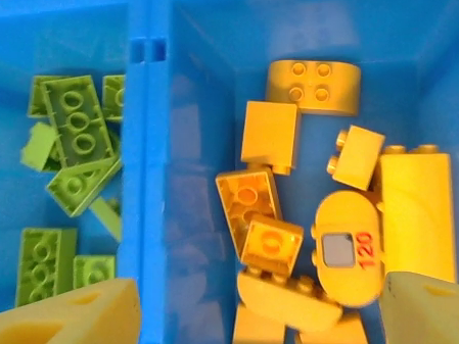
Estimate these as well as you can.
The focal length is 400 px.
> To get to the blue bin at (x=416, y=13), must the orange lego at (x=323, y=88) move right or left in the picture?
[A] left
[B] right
B
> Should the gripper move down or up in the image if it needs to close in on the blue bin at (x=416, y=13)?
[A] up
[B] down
A
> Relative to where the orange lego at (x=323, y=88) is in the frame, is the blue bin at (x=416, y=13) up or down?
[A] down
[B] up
B
